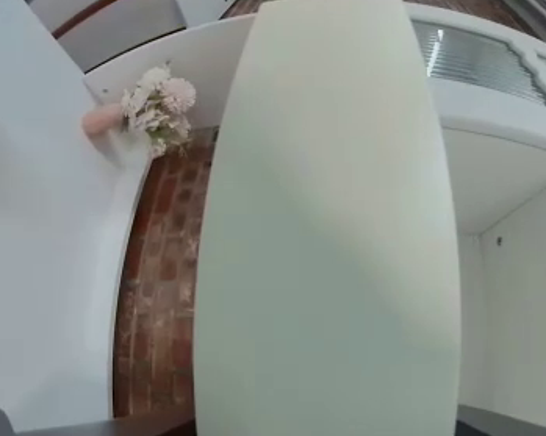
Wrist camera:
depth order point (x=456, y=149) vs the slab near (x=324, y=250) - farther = point (x=456, y=149)
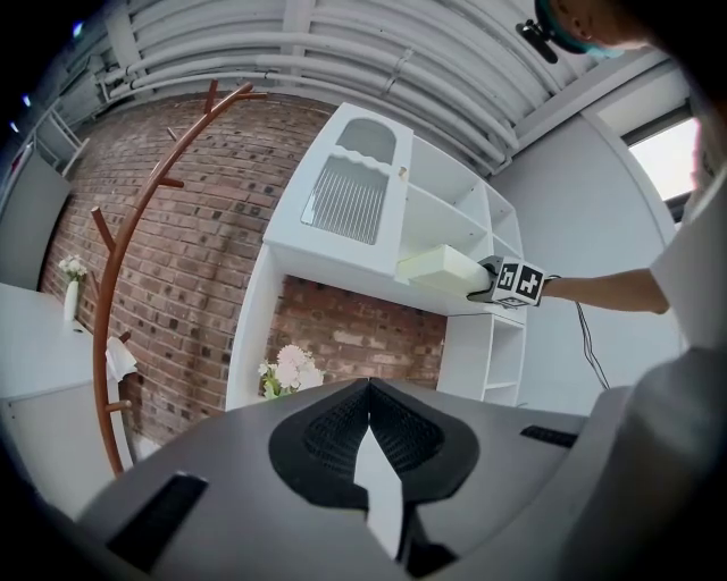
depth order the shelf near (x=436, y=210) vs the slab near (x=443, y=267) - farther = the shelf
